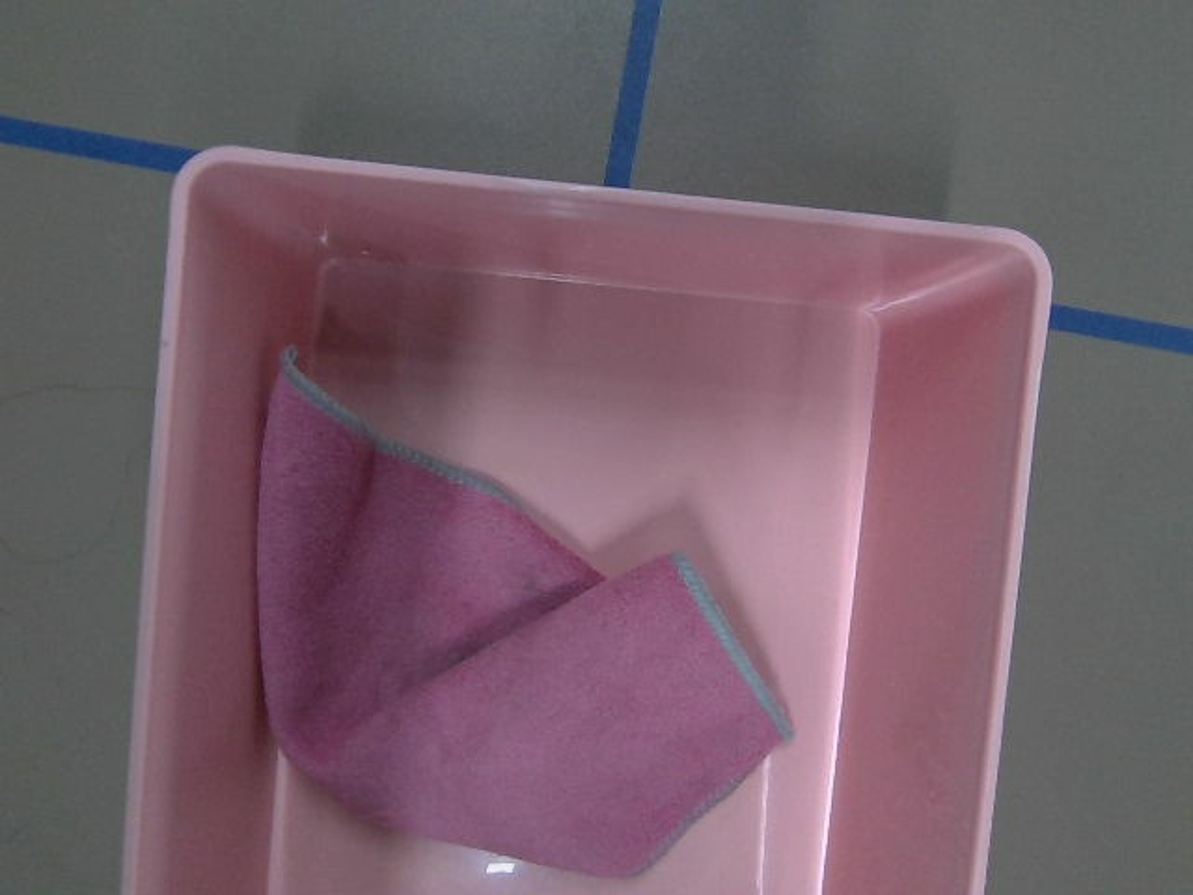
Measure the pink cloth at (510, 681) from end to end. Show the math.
Actual size ≈ 19.9 cm
Edges: (258, 551), (728, 795)
Apparent size = sqrt((728 - 258)^2 + (795 - 551)^2) = 530 px
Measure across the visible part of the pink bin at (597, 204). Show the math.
Actual size ≈ 24.4 cm
Edges: (150, 519), (1016, 588)
Apparent size = sqrt((1016 - 150)^2 + (588 - 519)^2) = 869 px
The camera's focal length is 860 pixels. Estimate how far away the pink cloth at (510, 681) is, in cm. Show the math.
Distance = focal length * actual size / apparent size = 860 * 19.9 / 530 = 32.3 cm
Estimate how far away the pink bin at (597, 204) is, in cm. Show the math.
Distance = focal length * actual size / apparent size = 860 * 24.4 / 869 = 24.1 cm
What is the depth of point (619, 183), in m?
0.34
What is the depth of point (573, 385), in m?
0.34
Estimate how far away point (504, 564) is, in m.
0.33
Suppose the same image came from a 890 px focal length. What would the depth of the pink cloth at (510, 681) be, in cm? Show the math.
Distance = focal length * actual size / apparent size = 890 * 19.9 / 530 = 33.4 cm
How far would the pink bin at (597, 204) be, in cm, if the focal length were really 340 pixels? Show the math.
Distance = focal length * actual size / apparent size = 340 * 24.4 / 869 = 9.5 cm
